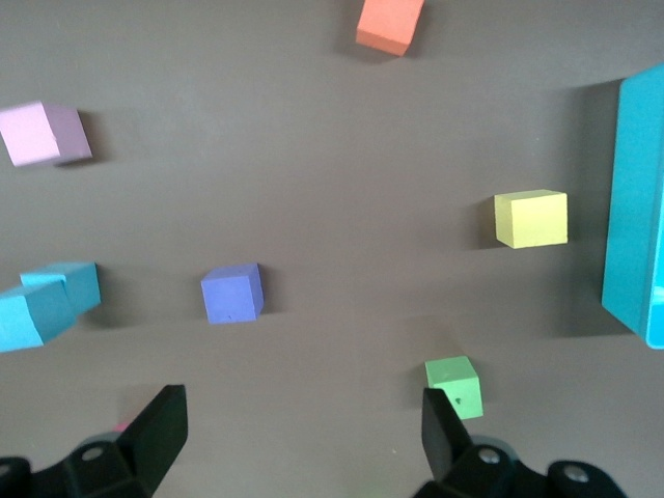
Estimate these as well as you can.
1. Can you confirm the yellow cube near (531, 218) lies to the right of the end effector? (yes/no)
yes
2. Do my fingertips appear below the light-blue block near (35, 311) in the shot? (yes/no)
Yes.
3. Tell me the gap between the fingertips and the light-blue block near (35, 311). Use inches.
approx 17.5 in
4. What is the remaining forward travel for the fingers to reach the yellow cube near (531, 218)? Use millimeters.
Around 314 mm forward.
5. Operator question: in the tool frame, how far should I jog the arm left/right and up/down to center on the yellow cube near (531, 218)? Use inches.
It's 9.7 in right and 2.4 in up in the gripper's frame.
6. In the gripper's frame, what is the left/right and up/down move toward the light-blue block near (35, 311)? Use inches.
Move 13.0 in left and 1.8 in down.
